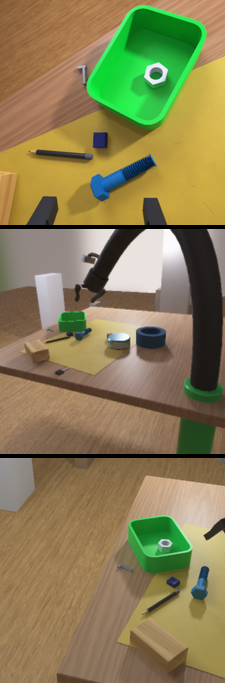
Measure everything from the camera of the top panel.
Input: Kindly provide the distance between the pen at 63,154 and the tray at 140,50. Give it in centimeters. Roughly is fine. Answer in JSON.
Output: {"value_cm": 21}
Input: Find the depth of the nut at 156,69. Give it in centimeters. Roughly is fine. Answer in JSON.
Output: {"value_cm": 29}
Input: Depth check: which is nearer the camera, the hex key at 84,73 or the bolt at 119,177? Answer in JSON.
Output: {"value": "bolt"}
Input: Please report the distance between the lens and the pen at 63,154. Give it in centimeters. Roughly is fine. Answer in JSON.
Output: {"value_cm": 30}
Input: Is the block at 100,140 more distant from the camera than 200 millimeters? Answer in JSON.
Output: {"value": true}
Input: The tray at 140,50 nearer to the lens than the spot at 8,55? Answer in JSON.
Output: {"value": true}
